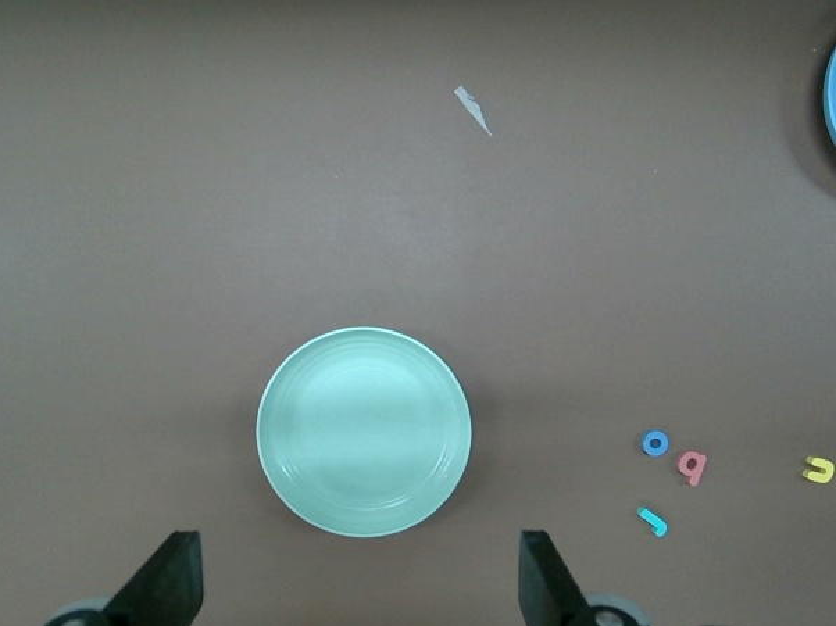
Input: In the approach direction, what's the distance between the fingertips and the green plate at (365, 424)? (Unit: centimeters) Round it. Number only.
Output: 35
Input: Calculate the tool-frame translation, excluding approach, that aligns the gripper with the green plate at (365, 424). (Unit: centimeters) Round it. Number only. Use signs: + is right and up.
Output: (-2, -5)
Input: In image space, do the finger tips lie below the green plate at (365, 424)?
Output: Yes
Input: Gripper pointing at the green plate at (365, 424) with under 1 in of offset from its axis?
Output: No
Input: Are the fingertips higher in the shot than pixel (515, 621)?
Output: Yes
